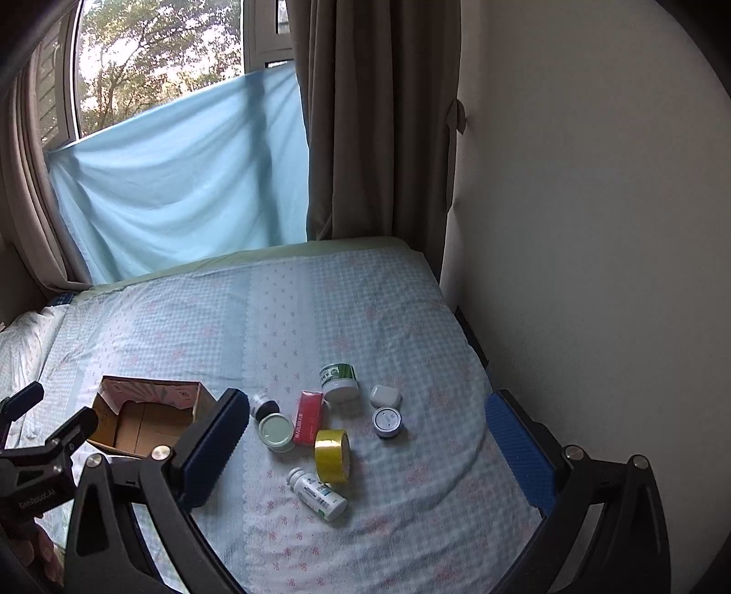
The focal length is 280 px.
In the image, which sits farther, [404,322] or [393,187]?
[393,187]

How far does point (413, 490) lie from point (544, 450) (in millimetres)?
426

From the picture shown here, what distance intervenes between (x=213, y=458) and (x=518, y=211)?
71.2 cm

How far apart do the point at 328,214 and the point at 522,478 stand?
93.0 cm

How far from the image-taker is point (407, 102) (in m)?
0.652

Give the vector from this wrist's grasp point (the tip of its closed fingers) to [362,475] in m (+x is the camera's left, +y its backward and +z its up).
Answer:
(0.009, -0.302, -0.249)

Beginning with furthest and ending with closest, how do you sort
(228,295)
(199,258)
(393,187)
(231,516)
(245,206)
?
(199,258) > (245,206) > (393,187) > (228,295) > (231,516)

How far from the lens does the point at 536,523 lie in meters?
0.326

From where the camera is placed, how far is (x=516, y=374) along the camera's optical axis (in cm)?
66.5

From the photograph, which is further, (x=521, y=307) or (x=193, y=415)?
(x=521, y=307)

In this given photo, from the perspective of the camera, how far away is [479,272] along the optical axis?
0.795m

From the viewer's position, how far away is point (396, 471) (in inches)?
17.05

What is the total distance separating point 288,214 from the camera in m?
1.065

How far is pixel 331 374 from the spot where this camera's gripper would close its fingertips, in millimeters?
396

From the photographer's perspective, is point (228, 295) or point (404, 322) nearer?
point (404, 322)

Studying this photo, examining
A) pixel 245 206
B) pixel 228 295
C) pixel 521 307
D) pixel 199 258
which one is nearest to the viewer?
pixel 521 307

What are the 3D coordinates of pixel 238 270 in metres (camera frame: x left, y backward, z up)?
(0.404, -0.815, 0.131)

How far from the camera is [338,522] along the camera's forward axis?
0.365 m

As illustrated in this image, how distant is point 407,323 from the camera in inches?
26.49

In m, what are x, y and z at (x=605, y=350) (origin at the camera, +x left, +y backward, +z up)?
(-0.442, -0.372, -0.070)

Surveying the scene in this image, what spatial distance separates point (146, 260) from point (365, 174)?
42.48 inches

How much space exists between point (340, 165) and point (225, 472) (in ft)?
2.724

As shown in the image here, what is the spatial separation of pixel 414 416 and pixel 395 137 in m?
0.782

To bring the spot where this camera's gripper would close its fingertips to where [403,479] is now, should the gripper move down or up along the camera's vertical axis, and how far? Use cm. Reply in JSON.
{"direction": "down", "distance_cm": 25.4}

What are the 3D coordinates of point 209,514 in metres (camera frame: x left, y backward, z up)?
(0.288, -0.352, -0.372)

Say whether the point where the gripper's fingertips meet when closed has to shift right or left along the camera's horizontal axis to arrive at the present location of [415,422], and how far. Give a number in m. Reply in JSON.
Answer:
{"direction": "right", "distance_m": 0.092}

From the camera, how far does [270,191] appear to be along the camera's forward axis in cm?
97.5
